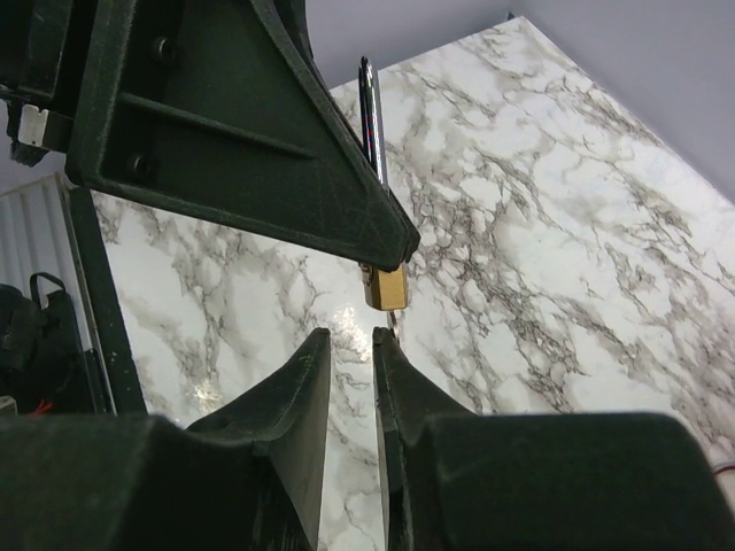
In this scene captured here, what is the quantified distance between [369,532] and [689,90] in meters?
0.613

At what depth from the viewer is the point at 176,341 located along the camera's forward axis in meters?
0.499

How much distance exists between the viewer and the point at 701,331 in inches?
18.57

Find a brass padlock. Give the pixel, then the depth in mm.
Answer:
[387, 288], 128 mm

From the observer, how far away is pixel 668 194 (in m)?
0.553

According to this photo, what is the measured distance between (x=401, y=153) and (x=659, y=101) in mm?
342

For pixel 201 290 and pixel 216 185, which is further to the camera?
pixel 201 290

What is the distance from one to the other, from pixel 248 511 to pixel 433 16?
78.1cm

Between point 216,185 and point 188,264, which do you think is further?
point 188,264

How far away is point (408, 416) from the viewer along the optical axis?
7.8 cm

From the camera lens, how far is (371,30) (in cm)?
66.3

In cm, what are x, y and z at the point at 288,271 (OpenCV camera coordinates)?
(-9.6, -0.8, 53.1)

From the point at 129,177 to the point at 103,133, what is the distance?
1.2 centimetres

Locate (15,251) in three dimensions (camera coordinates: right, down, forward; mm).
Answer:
(-450, -33, 564)

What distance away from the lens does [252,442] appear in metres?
0.063

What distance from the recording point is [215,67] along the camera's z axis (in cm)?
11.8

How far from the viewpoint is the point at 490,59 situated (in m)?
0.678

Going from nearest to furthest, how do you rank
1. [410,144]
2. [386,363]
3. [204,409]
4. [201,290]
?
[386,363] → [204,409] → [201,290] → [410,144]
